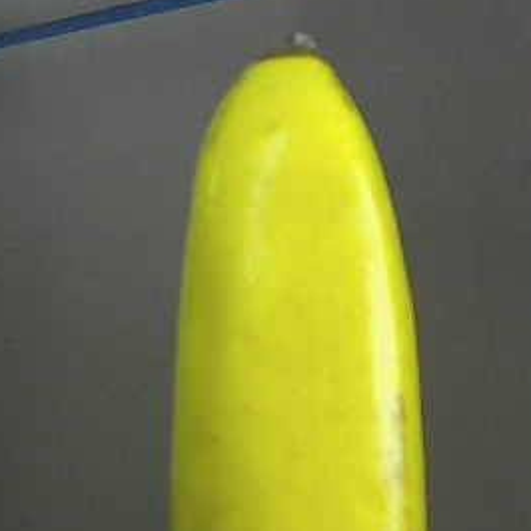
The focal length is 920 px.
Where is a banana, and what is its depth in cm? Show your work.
Pixel: (298, 444)
Endpoints: (176, 378), (418, 378)
Size in pixels = 418 − 176 = 242 px
True size ≈ 3.4 cm
Distance from the camera = focal length × true size ÷ size in pixels = 920 × 3.4 ÷ 242 = 12.9 cm
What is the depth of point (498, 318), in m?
0.398
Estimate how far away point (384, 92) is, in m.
0.441
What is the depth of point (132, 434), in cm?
49.7
